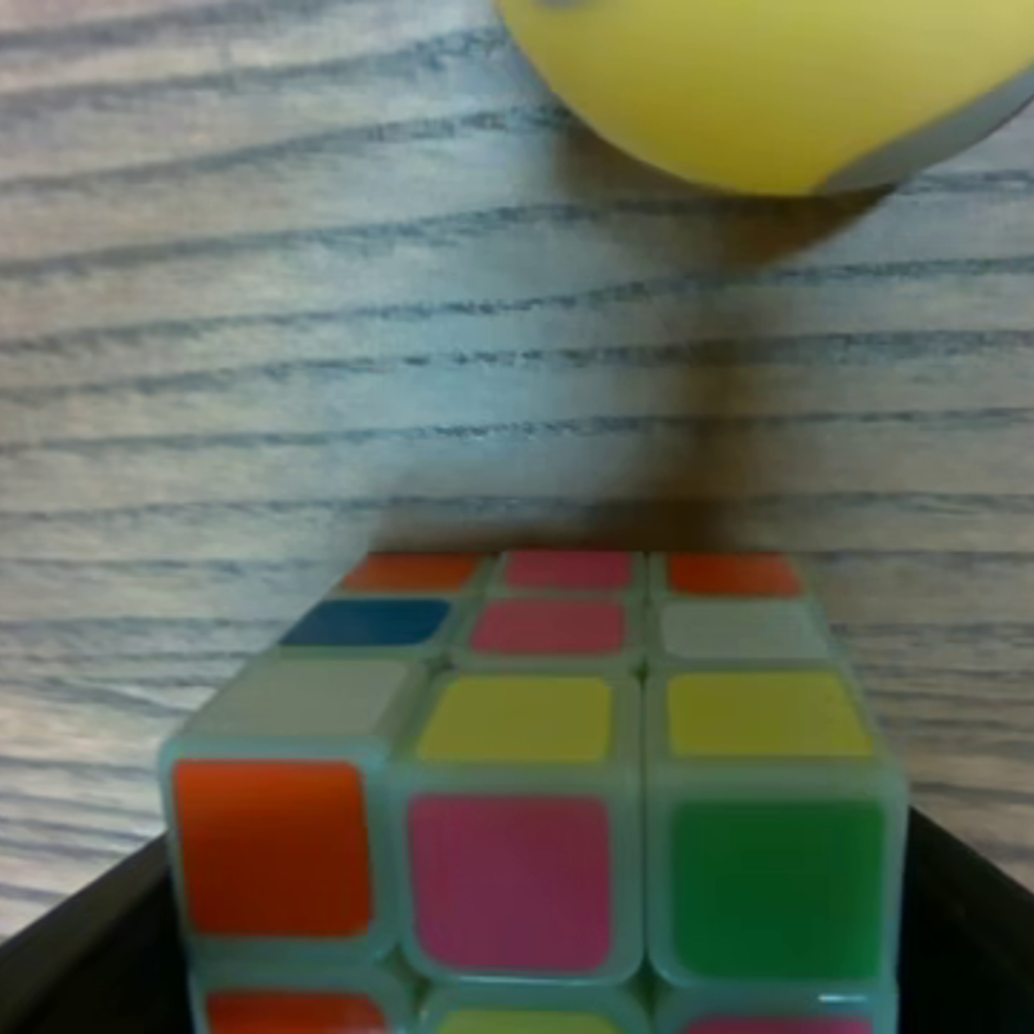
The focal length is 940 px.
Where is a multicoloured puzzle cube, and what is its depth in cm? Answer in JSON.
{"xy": [535, 794], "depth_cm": 6.8}
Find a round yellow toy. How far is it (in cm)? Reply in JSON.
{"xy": [765, 96], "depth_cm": 6.6}
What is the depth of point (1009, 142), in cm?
10.5
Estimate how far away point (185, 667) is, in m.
0.13
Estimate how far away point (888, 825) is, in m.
0.07
